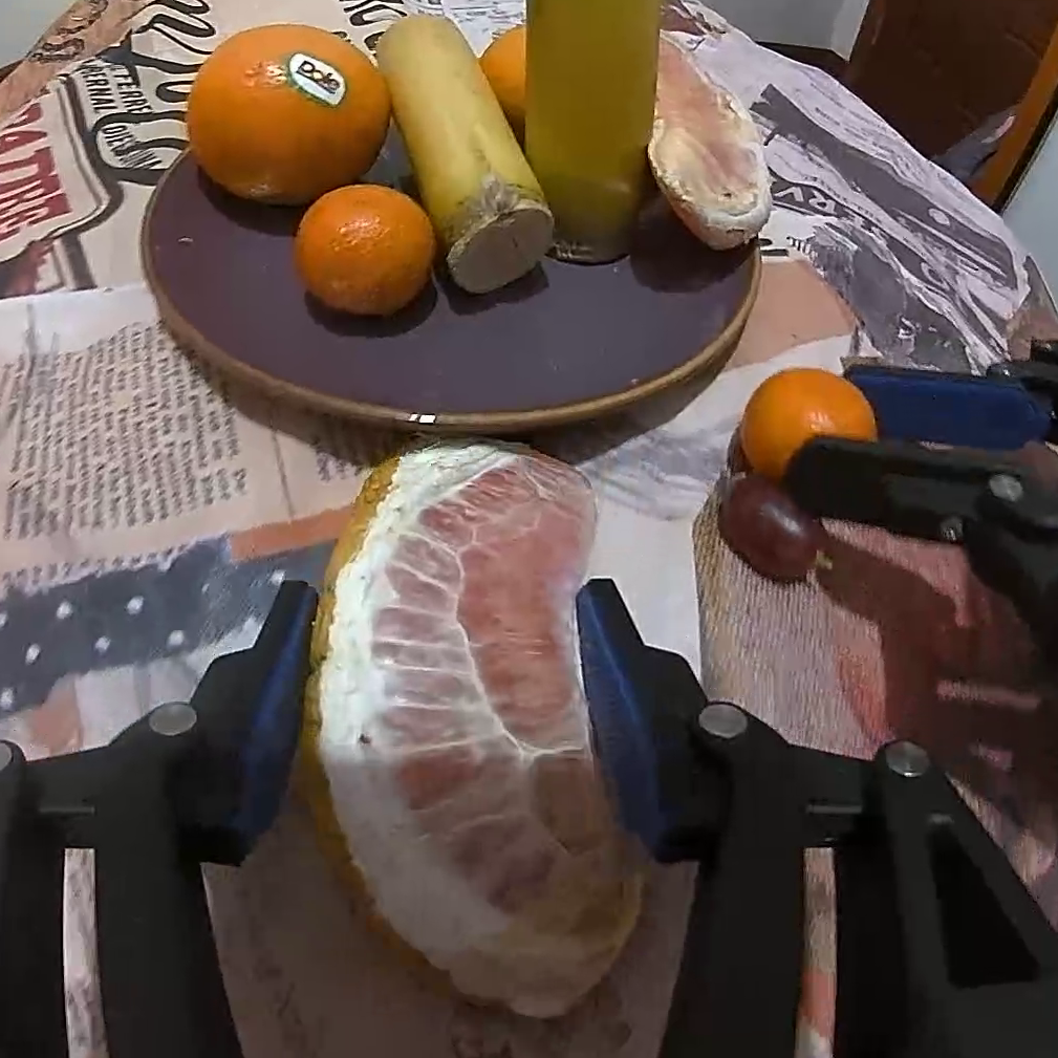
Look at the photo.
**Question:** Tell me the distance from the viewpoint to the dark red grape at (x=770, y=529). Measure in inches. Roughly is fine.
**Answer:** 5 inches

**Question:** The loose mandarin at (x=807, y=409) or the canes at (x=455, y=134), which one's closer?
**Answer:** the loose mandarin

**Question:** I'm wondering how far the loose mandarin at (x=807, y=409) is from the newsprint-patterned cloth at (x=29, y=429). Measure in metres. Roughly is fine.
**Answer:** 0.19 metres

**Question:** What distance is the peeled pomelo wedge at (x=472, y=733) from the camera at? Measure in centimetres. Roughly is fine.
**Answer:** 9 centimetres

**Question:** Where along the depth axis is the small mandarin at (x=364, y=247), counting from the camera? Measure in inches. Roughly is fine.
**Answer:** 6 inches

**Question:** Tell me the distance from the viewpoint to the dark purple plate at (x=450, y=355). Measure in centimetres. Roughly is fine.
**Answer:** 16 centimetres

